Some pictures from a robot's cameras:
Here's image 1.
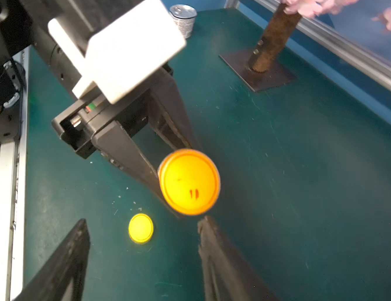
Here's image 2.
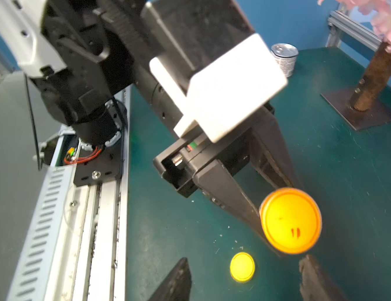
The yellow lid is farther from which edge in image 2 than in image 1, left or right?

Left

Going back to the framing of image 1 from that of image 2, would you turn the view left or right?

Right

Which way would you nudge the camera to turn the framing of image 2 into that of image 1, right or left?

Right

